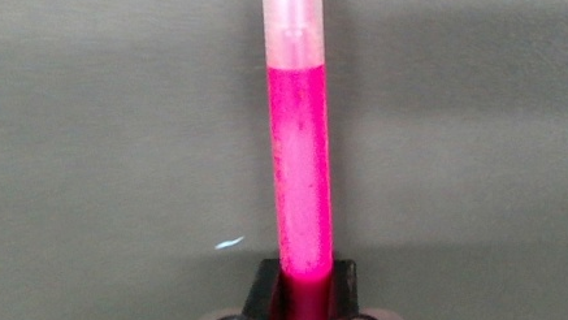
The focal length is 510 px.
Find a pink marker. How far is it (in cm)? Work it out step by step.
Location: (295, 181)
Edges: (272, 150), (329, 147)
Size in pixels = √((329 - 272)² + (150 - 147)²) = 57 px
True size ≈ 1.5 cm
Depth = focal length × true size / size in pixels = 510 × 1.5 / 57 = 13.4 cm
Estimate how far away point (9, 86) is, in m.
0.146
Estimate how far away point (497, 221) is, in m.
0.156
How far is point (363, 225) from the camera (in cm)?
15.7
